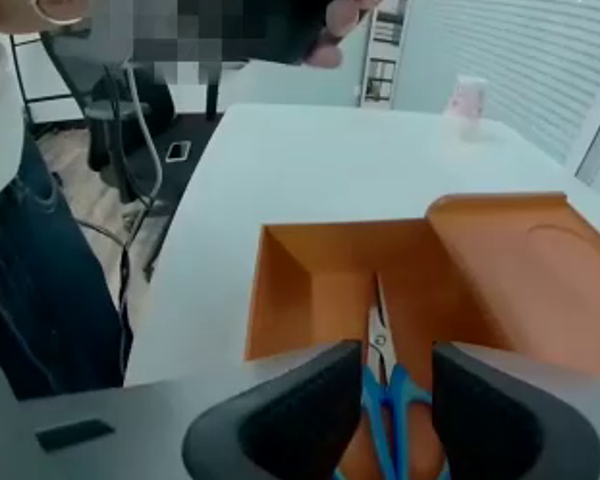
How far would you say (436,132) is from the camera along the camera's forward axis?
44.5 cm

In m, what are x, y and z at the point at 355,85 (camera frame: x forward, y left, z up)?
(2.000, -0.366, 1.164)

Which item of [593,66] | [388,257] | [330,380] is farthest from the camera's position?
[593,66]

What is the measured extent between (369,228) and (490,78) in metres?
0.672

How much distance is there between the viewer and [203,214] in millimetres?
295

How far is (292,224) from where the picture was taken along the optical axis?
0.196m

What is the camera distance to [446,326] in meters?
0.189

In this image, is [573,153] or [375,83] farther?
[375,83]

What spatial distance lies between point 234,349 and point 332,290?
0.261 ft

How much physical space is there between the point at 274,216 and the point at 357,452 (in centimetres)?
20.6

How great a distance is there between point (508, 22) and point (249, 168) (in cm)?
68.2

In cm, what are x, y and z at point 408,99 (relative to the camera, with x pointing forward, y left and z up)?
(110.4, -43.8, 61.2)

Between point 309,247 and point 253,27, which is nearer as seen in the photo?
point 253,27

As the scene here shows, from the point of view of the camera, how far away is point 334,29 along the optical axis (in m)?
0.099

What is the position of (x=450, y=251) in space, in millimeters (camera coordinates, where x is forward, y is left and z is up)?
(171, -95, -10)

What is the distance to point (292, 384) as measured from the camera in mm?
80

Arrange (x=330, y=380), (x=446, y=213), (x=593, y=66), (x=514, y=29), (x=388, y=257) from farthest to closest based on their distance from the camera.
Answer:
(x=514, y=29)
(x=593, y=66)
(x=388, y=257)
(x=446, y=213)
(x=330, y=380)

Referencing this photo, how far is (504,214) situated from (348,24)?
0.574 feet

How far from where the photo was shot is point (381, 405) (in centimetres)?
15.6

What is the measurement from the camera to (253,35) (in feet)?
0.356

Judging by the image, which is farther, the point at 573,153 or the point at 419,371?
the point at 573,153

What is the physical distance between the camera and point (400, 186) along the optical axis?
325 millimetres

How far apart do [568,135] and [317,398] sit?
58.0 cm
